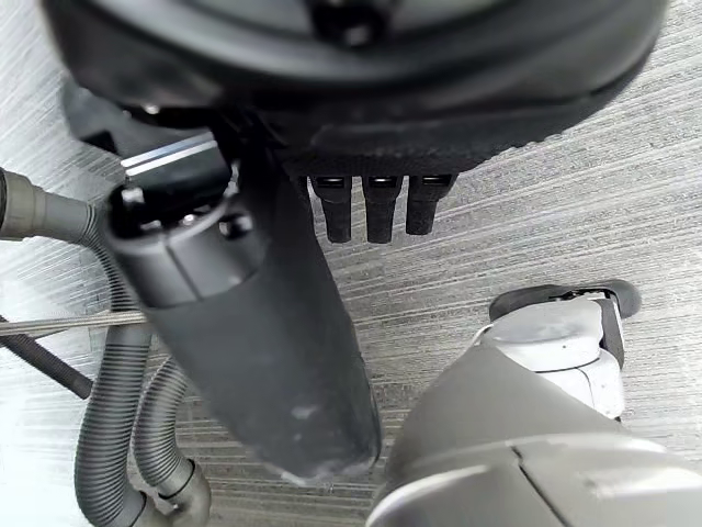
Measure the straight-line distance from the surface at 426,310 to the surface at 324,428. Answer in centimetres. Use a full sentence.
The surface at 426,310 and the surface at 324,428 sit about 54.3 centimeters from each other.
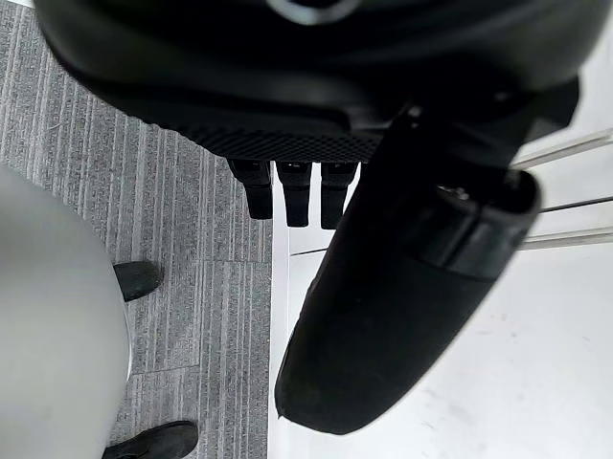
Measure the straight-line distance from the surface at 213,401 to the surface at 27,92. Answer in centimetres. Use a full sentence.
The surface at 213,401 and the surface at 27,92 sit about 65.0 centimeters from each other.
